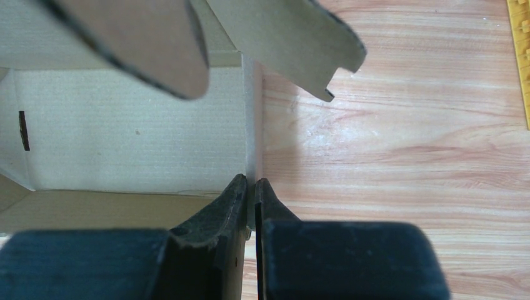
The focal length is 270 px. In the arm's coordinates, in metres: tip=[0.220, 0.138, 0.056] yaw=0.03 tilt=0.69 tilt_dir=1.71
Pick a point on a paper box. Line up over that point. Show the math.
Paper box: at (125, 125)
Spot straight below the gripper: (260, 162)
Offset right in the image ≈ -0.095 m
Offset up in the image ≈ 0.028 m
Image right, in the arm's axes = (cos(yaw), sin(yaw)) = (cos(0.03), sin(0.03)) = (1.000, 0.030)
Image up, in the arm's axes = (-sin(yaw), cos(yaw)) = (-0.030, 1.000)
Move = offset right * image right + offset up * image up = -0.095 * (1.000, 0.030) + 0.028 * (-0.030, 1.000) = (-0.096, 0.025) m
Goal = tip + move = (0.220, 0.138) + (-0.096, 0.025) = (0.124, 0.163) m
Length of the move = sqrt((-0.096)^2 + 0.025^2) = 0.099 m
Already lined up (within 0.02 m)? 0.099 >= 0.02, so no
